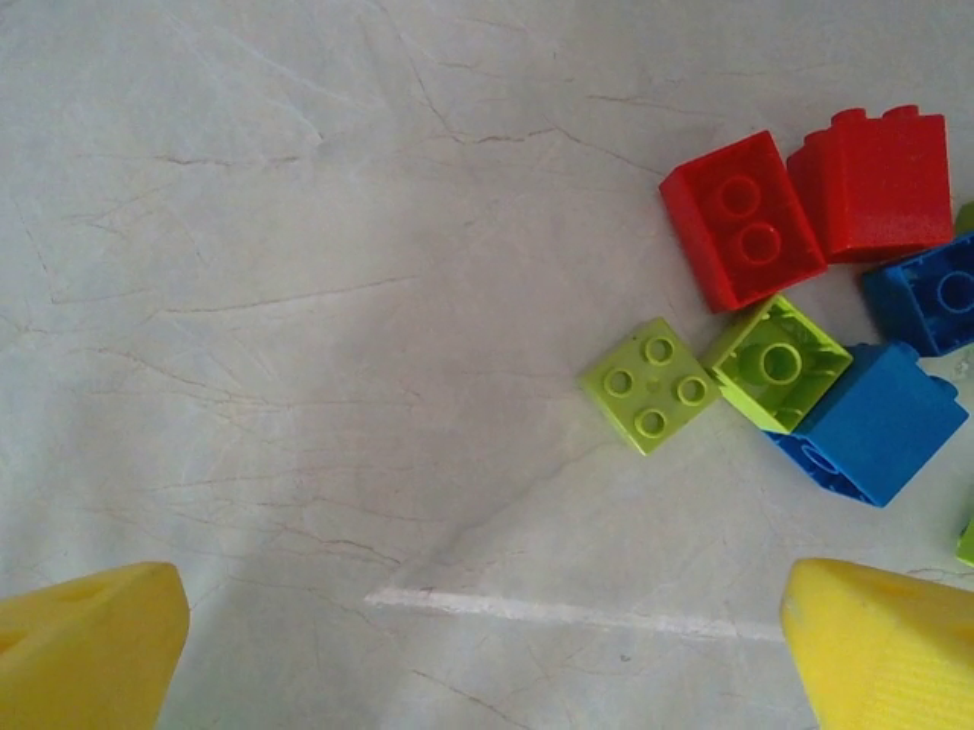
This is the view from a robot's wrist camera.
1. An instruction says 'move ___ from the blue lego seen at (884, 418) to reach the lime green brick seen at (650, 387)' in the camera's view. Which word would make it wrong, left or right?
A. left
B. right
B
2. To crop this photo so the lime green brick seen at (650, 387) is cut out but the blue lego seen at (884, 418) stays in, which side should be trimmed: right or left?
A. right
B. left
B
